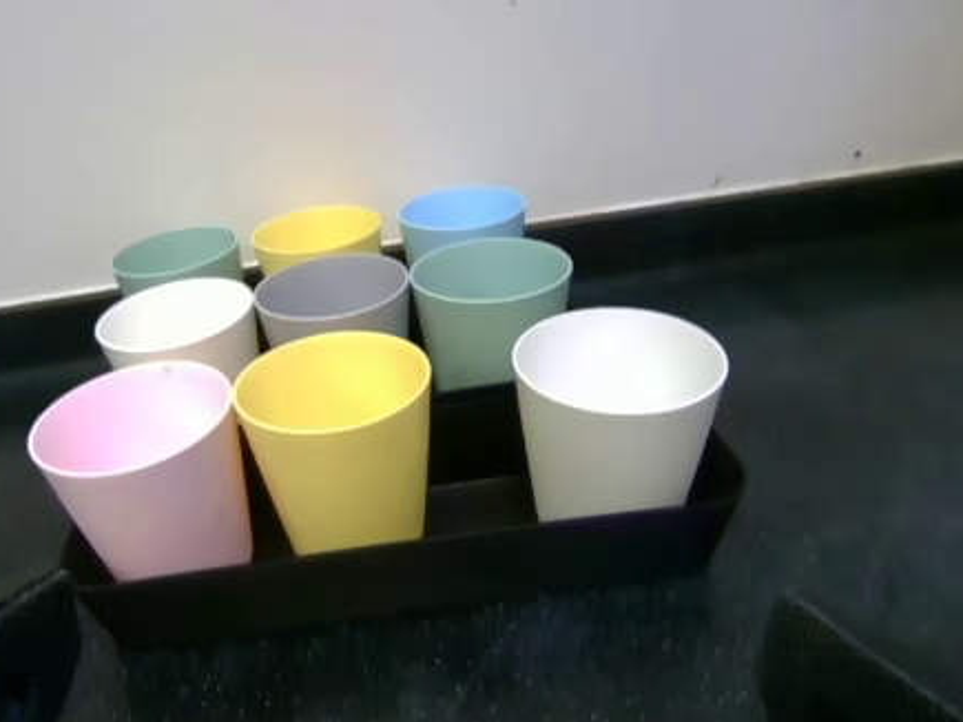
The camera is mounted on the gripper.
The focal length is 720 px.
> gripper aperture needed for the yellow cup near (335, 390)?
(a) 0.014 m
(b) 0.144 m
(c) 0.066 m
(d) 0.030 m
c
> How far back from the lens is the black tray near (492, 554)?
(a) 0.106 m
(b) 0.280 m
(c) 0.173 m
b
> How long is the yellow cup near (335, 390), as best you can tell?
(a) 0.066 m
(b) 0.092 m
b
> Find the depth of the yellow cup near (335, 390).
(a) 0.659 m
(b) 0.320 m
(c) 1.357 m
b
